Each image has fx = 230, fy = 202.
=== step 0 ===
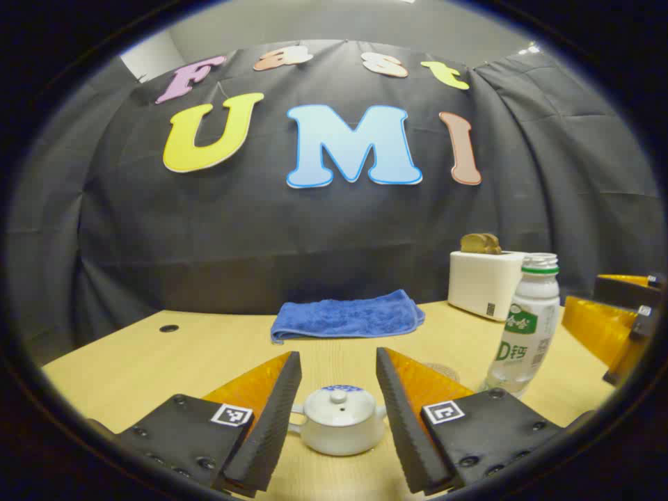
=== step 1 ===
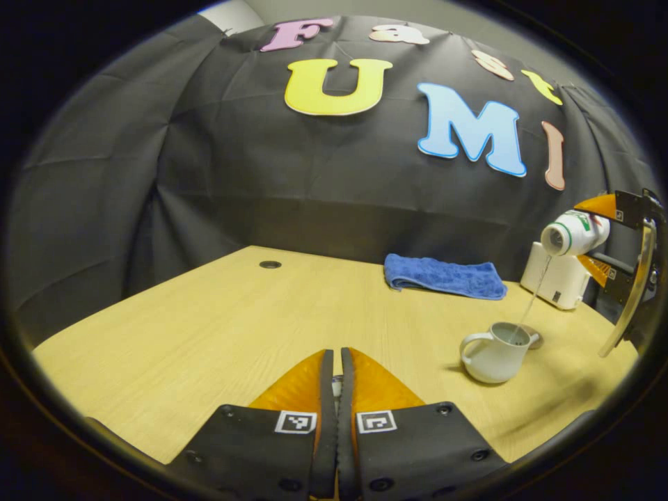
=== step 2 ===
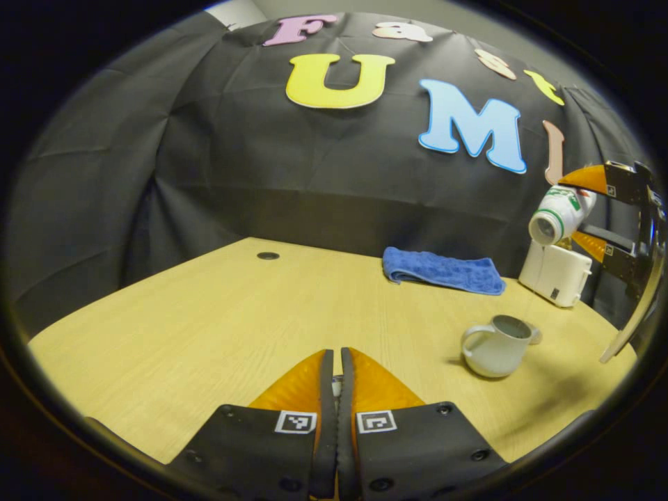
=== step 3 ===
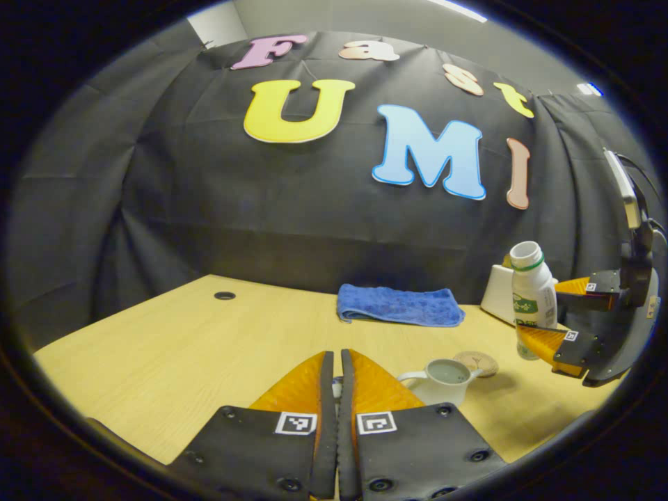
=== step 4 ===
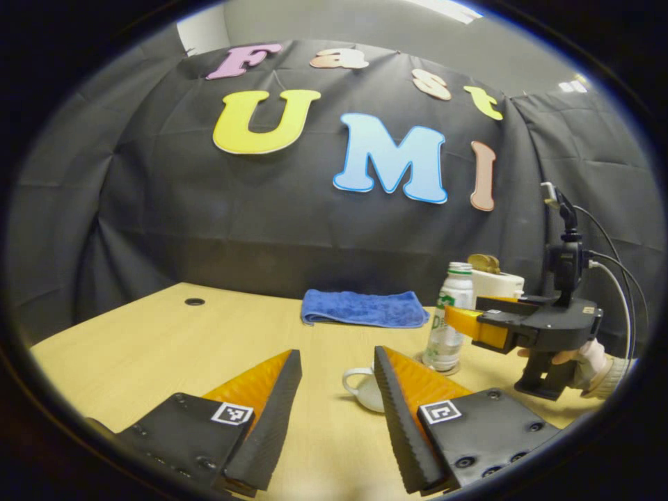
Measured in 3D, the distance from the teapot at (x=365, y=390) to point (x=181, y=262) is 0.70m.
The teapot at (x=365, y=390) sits 0.23m from the camera.
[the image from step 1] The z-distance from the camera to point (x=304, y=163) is 0.61m.
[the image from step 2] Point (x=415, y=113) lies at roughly 0.52m from the camera.
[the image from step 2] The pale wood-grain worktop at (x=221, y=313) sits 0.28m from the camera.
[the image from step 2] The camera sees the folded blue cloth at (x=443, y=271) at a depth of 0.52m.
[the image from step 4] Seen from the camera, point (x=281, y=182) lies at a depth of 0.63m.
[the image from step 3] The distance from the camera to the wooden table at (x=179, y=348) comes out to 0.27m.
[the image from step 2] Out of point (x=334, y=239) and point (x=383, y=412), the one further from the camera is point (x=334, y=239).
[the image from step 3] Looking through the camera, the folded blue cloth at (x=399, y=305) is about 0.55m away.
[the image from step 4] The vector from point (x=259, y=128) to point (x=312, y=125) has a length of 0.18m.
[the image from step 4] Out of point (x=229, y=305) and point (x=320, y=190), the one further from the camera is point (x=320, y=190).
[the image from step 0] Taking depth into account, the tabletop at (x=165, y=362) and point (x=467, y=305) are 0.71m apart.
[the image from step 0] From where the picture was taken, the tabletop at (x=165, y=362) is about 0.28m away.
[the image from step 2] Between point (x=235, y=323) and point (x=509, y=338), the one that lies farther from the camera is point (x=235, y=323).
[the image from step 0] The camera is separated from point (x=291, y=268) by 0.58m.
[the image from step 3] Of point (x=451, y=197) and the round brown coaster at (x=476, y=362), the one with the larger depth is point (x=451, y=197).
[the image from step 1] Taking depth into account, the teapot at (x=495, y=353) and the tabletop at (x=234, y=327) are 0.35m apart.
